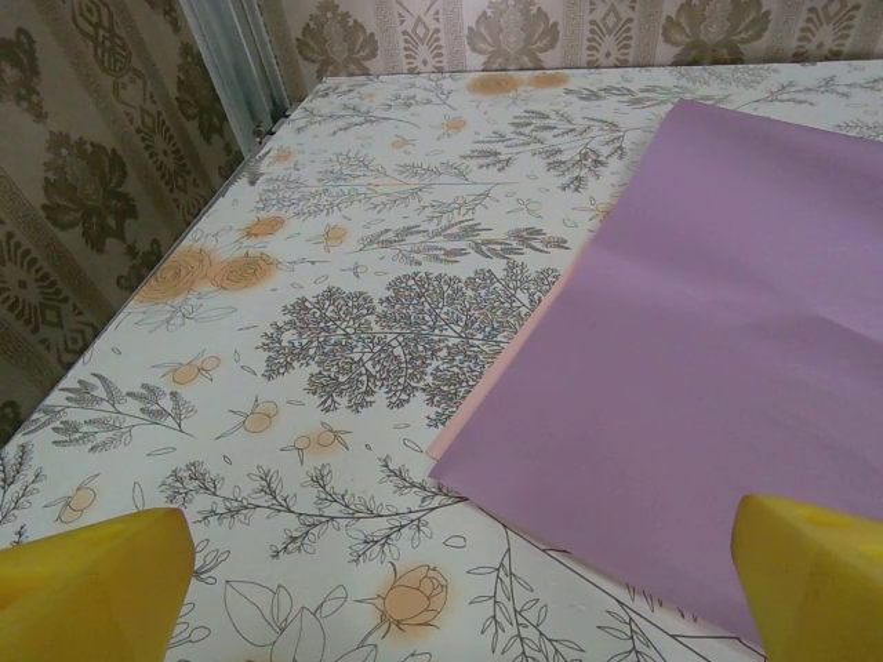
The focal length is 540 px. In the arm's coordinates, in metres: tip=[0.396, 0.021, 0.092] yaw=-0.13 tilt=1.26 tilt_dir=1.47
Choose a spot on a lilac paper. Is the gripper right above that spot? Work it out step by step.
Lilac paper: at (700, 371)
Spot straight below the gripper: (483, 656)
Error right in the picture ≈ 0.087 m
Error up in the picture ≈ 0.091 m
Picture right, in the arm's axes = (cos(yaw), sin(yaw)) = (cos(-0.13), sin(-0.13)) = (0.992, -0.130)
Picture up, in the arm's axes = (-sin(yaw), cos(yaw)) = (0.130, 0.992)
Move = error right · picture right + error up · picture up = 0.087 · (0.992, -0.130) + 0.091 · (0.130, 0.992) = (0.098, 0.079) m
Target = tip + move = (0.396, 0.021) + (0.098, 0.079) = (0.494, 0.100) m
Distance to move = √(0.098² + 0.079²) = 0.126 m
Lined up (within 0.02 m)? 0.126 ≥ 0.02, so no
